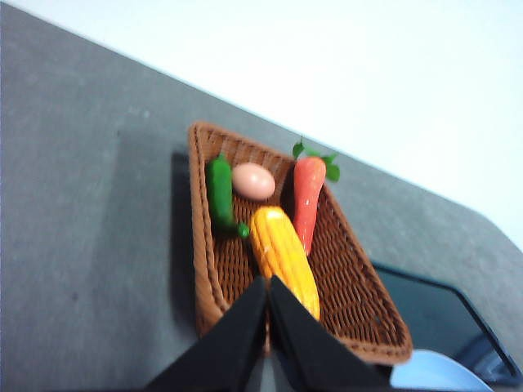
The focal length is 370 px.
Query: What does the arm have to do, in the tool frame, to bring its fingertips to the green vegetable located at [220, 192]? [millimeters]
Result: Using the gripper's own axes, the move from the fingertips to the green vegetable located at [220, 192] is 51 millimeters to the left, 61 millimeters down and 260 millimeters forward.
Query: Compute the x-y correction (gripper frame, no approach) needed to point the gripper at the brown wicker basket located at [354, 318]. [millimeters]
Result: You'd move 81 millimeters to the right and 161 millimeters down.
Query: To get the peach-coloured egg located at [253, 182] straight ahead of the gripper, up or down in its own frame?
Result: In the gripper frame, pointing straight at the peach-coloured egg located at [253, 182] requires the gripper to move down.
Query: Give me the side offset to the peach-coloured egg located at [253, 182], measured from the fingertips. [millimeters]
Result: 18 millimeters to the left, roughly.
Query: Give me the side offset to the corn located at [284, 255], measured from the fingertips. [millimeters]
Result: 14 millimeters to the right, roughly.
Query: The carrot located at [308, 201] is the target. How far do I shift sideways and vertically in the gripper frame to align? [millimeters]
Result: In the gripper's frame, pointing the fingers straight at the carrot located at [308, 201] calls for a shift of 49 millimeters to the right and 93 millimeters down.
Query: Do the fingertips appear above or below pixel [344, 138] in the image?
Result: The fingertips appear below pixel [344, 138] in the image.
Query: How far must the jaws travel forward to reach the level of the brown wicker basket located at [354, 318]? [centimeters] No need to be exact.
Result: Estimated 19 centimeters.
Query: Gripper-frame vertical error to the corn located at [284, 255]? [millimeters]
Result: The gripper's vertical error to the corn located at [284, 255], expressed in its own frame, is 96 millimeters down.
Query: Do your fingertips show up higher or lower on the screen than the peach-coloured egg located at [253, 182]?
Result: The fingertips are lower in the image.
